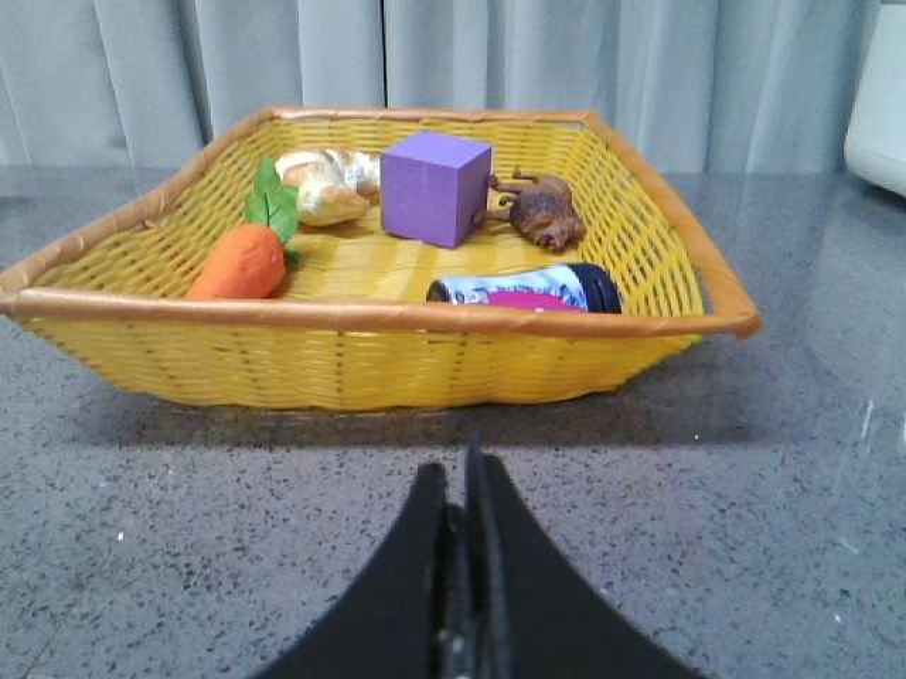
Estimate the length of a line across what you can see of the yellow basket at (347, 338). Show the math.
Actual size: about 28.9 cm
Edges: (32, 255), (727, 263)
Apparent size = sqrt((727 - 32)^2 + (263 - 255)^2) = 695 px
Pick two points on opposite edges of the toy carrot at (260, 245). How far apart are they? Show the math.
Actual size: about 3.4 cm
Edges: (231, 229), (285, 258)
Apparent size = sqrt((285 - 231)^2 + (258 - 229)^2) = 61 px
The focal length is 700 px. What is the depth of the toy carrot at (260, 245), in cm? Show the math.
Depth = focal length * actual size / apparent size = 700 * 3.4 / 61 = 39.0 cm
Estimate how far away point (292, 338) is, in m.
0.252
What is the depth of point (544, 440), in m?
0.286
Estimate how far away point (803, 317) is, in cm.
39.9
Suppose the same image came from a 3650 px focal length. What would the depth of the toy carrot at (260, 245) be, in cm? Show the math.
Depth = focal length * actual size / apparent size = 3650 * 3.4 / 61 = 203.4 cm
